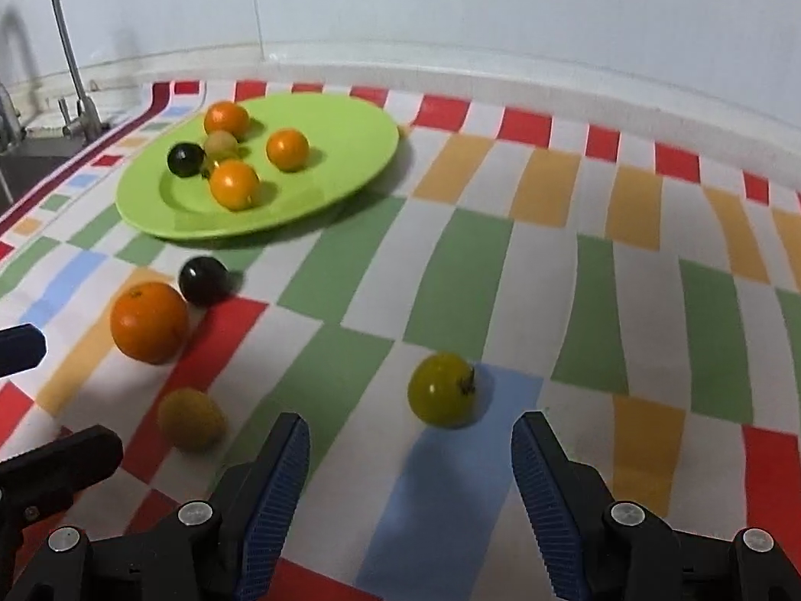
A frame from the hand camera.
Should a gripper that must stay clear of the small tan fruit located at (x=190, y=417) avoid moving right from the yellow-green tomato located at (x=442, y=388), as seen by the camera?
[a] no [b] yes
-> [a] no
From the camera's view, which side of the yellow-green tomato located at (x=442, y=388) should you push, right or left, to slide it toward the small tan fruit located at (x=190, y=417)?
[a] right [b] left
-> [a] right
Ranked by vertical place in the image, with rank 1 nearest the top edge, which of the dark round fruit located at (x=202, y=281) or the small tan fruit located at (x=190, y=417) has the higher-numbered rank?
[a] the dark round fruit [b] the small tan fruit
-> [b] the small tan fruit
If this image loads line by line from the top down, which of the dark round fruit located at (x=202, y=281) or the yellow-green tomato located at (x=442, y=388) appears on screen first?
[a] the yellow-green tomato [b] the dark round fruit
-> [b] the dark round fruit
